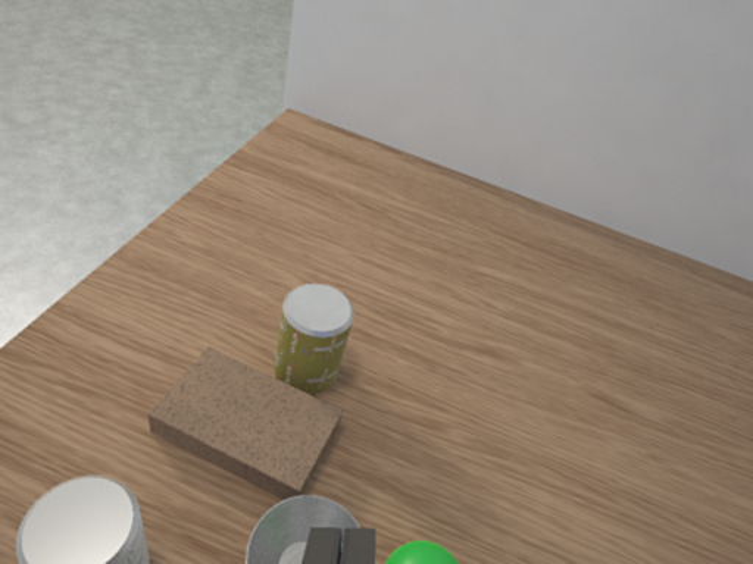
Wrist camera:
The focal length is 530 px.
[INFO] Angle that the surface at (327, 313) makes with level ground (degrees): 0
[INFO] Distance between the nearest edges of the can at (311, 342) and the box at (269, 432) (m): 0.012
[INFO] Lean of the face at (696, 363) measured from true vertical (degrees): 90
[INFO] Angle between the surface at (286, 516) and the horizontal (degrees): 49
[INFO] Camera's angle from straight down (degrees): 48
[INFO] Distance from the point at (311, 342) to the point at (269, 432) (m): 0.095
